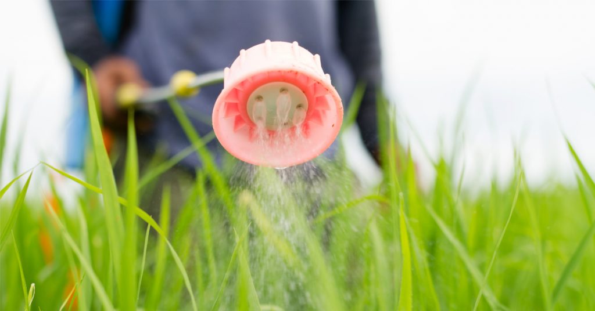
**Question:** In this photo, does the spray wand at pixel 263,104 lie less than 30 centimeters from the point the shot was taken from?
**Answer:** Nope.

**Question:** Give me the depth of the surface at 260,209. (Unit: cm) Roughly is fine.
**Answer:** 54 centimeters.

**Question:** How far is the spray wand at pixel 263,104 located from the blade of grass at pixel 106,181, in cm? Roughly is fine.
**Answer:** 10 centimeters.

